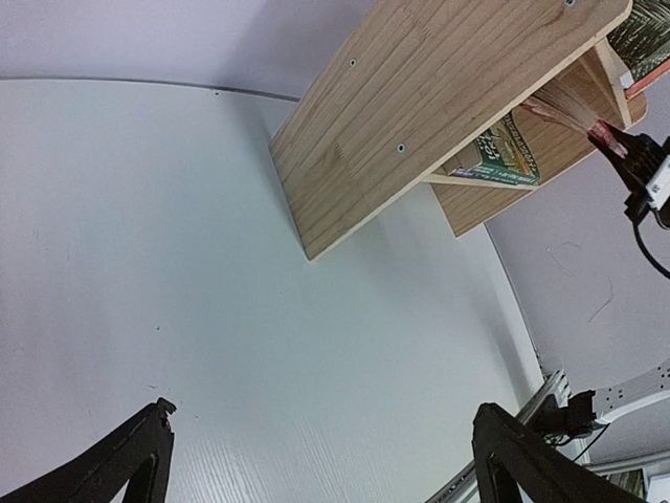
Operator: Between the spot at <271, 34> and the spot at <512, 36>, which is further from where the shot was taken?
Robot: The spot at <271, 34>.
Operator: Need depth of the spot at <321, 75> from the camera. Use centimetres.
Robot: 42 centimeters.
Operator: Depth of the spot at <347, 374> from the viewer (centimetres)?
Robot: 44 centimeters.
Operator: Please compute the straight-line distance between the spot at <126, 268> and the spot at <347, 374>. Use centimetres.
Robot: 30 centimeters.
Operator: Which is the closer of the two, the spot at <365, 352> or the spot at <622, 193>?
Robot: The spot at <365, 352>.
